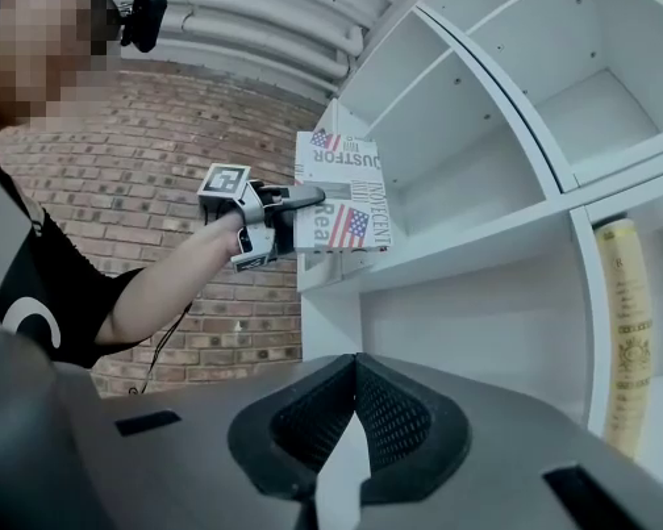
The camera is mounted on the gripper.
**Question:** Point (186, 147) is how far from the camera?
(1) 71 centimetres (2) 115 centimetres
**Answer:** 1

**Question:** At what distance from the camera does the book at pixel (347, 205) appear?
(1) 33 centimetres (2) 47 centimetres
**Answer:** 1

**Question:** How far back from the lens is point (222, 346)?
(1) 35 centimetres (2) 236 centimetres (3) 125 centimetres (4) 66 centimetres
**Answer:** 4

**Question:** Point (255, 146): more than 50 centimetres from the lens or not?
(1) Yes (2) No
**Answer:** 1

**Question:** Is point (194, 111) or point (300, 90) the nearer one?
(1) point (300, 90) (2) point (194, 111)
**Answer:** 2

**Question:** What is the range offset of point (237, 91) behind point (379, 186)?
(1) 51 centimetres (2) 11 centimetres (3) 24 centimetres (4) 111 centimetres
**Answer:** 1

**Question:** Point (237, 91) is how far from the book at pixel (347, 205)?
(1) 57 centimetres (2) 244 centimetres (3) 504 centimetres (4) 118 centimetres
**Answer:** 4

